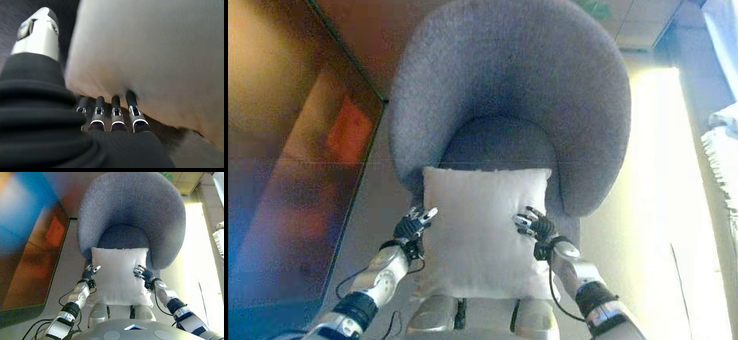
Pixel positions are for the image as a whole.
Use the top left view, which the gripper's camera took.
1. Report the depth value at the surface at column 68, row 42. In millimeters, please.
527 mm
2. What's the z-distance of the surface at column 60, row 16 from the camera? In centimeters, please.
48.9 cm
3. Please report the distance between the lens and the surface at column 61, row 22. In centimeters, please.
49.6 cm
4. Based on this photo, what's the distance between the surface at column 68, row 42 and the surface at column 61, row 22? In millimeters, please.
88 mm
